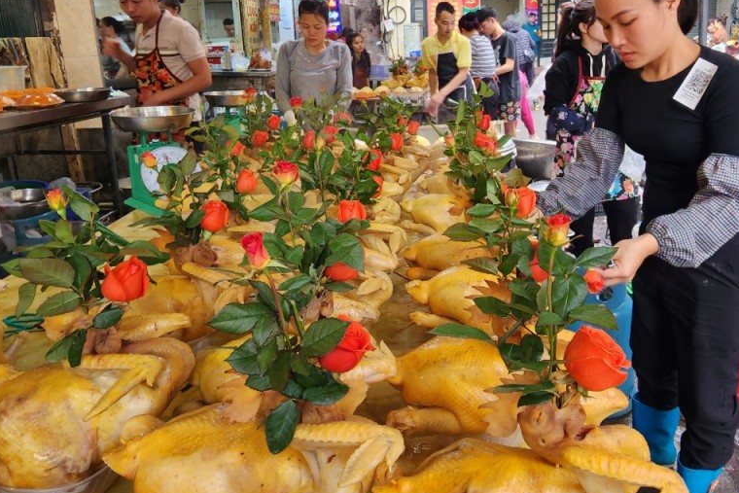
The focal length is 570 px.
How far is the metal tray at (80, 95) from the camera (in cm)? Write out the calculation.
Edge pixels: (56, 94), (110, 91)
True span ≈ 36.4 cm
Span in the image = √((110 - 56)² + (94 - 91)²) = 54 px
Depth = focal length · true span / span in the image = 570 · 36.4 / 54 = 384.2 cm
